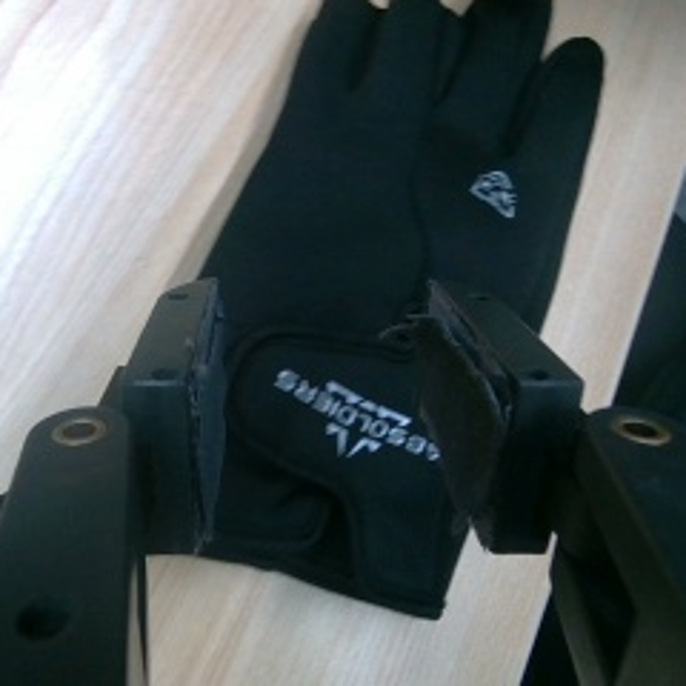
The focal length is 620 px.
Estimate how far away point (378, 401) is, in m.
0.17
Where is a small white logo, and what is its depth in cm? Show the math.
Location: (367, 427)
Opposite edges: (339, 451), (365, 400)
Apparent span = √((365 − 339)² + (451 − 400)²) = 57 px
True span ≈ 1.5 cm
Depth = focal length × true span / apparent span = 620 × 1.5 / 57 = 16.3 cm
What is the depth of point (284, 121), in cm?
19.3
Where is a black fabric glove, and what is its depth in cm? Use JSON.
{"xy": [335, 518], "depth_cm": 17.1}
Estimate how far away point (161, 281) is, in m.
0.19
